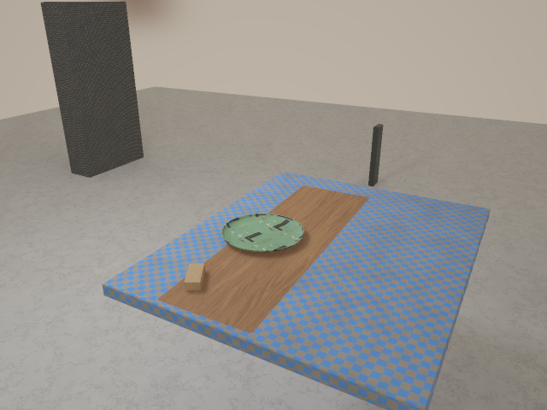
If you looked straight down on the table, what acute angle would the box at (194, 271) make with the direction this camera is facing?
1 degree
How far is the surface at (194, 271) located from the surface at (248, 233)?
8.6 inches
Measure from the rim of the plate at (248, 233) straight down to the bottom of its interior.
0.4 inches
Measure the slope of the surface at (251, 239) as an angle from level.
0 degrees
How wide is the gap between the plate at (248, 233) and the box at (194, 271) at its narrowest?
3.9 inches
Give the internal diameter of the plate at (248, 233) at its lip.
7.6 inches
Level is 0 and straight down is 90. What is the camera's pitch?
23 degrees
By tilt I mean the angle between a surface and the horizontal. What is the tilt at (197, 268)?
0 degrees
